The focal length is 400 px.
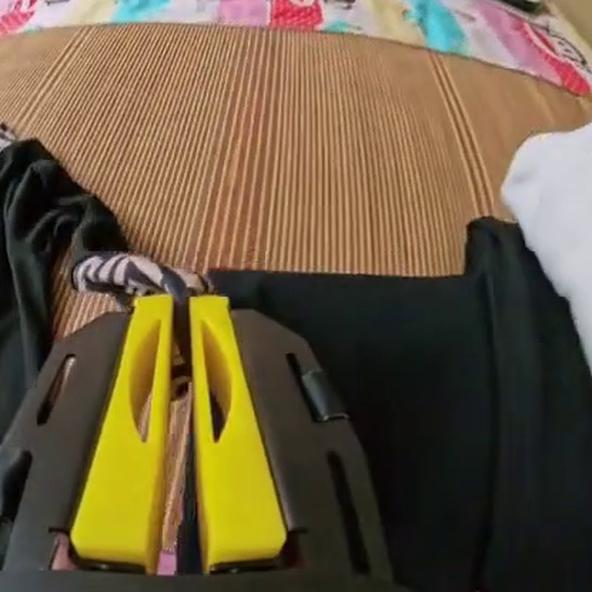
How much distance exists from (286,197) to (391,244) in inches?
5.07

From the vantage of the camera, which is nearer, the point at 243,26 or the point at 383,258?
the point at 383,258

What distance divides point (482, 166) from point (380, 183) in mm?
178

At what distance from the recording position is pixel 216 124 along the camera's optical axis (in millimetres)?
494

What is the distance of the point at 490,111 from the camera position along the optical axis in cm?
60.6

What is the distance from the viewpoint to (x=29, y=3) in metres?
0.651

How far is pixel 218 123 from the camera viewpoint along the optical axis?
49.6 cm

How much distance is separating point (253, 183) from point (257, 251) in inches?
3.75

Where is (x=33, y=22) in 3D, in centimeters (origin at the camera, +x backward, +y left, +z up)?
(-60.6, 51.0, 60.9)

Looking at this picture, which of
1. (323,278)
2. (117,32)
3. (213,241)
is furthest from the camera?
(117,32)

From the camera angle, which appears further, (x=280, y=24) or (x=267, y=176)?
(x=280, y=24)

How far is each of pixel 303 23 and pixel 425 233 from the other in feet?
1.589

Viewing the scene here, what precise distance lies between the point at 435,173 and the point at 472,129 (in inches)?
5.70

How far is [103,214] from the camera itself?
0.393 m

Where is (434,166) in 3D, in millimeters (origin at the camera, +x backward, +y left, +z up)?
(-518, -190, 168)

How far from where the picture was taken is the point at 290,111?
1.718 ft

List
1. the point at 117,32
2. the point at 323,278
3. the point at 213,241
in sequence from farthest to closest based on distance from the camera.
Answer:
the point at 117,32, the point at 213,241, the point at 323,278

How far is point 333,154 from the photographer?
495mm

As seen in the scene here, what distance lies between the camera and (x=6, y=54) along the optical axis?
0.544 meters

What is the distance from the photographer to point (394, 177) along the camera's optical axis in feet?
1.623

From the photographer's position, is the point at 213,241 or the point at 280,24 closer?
the point at 213,241

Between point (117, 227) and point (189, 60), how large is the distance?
0.346m

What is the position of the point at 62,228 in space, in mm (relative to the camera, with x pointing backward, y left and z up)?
(-383, 254, 78)
